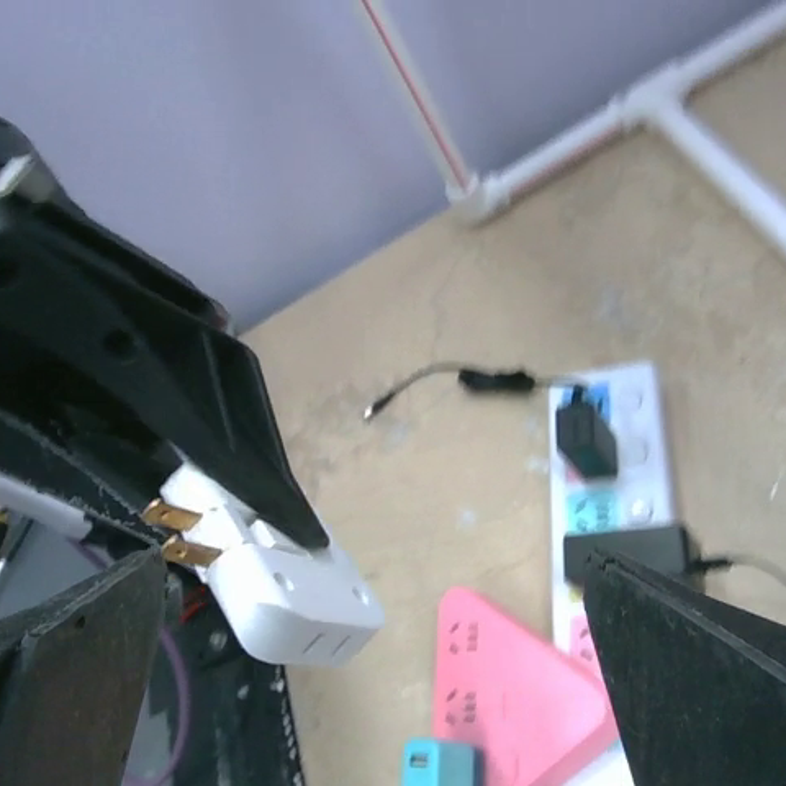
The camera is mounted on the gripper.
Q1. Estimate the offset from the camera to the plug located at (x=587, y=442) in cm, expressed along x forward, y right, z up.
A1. (45.0, 12.8, -2.5)

